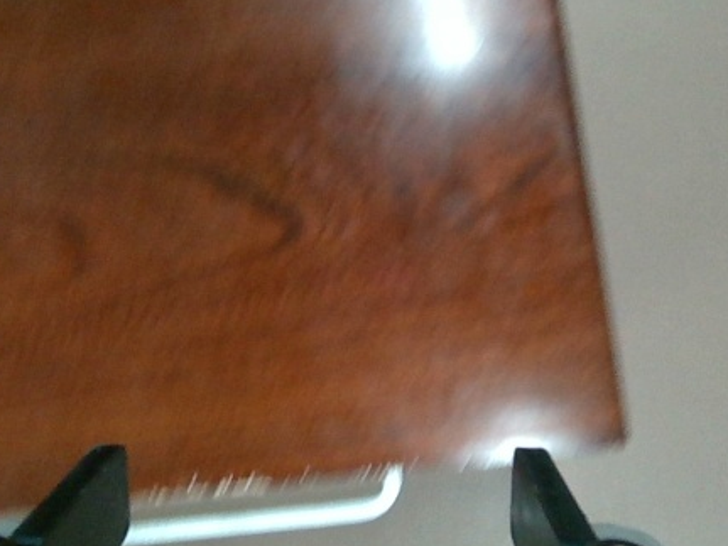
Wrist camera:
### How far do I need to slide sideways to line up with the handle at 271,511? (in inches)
left by 1.3 in

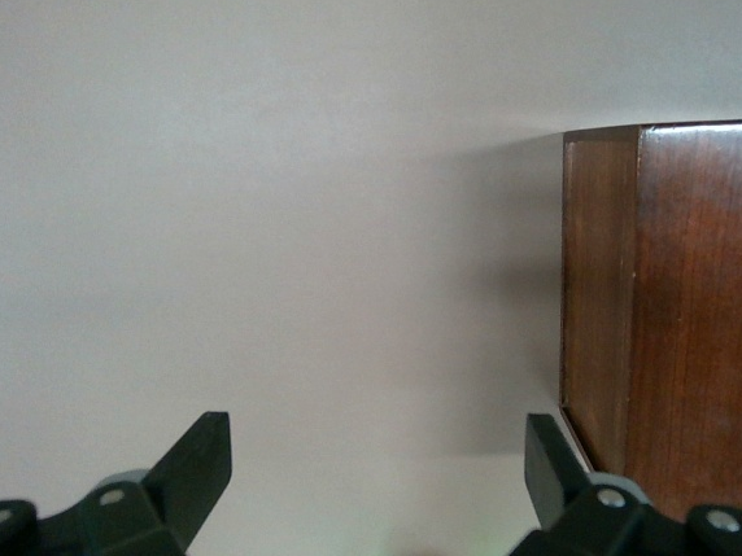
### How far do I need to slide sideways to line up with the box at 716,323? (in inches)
right by 9.9 in

